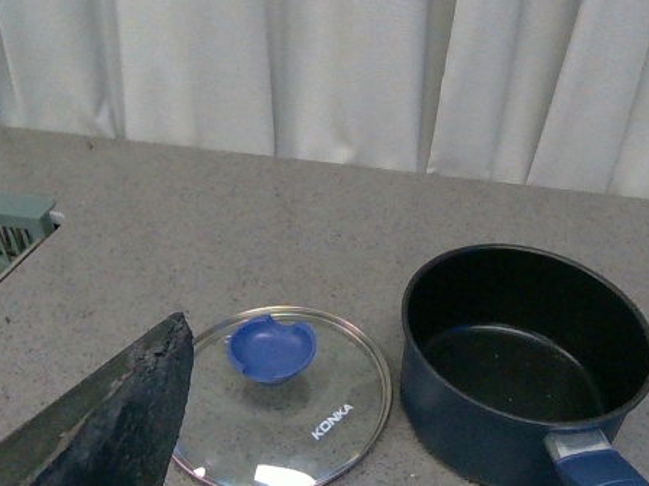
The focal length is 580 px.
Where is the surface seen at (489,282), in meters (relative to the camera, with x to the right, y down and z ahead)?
(0.134, 0.032, 0.459)

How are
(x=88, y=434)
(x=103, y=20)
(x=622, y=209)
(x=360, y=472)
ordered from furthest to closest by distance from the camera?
1. (x=103, y=20)
2. (x=622, y=209)
3. (x=360, y=472)
4. (x=88, y=434)

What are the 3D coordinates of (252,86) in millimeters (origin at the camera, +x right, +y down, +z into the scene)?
(-86, -189, 699)

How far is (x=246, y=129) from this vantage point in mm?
734

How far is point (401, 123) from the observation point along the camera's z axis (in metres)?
0.680

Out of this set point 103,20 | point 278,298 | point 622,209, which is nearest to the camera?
point 278,298

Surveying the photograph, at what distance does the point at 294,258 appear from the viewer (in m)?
0.576

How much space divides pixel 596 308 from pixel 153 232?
1.412 feet

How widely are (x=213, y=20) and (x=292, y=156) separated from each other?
0.189m

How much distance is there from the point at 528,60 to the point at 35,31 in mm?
588

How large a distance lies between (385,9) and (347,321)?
0.340m

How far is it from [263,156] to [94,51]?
0.245m

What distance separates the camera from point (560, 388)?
43.2cm

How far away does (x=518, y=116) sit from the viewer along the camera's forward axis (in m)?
0.657

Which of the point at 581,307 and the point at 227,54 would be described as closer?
the point at 581,307

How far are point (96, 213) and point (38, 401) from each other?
9.97 inches

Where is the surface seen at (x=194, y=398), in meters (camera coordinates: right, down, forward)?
(-0.094, 0.113, 0.434)

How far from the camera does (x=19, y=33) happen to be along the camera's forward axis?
72.8cm

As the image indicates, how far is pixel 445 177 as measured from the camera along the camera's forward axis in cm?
71.1

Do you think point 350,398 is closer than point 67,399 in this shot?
No

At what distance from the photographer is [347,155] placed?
2.393ft

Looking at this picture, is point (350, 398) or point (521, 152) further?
point (521, 152)

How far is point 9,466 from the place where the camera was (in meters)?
0.068
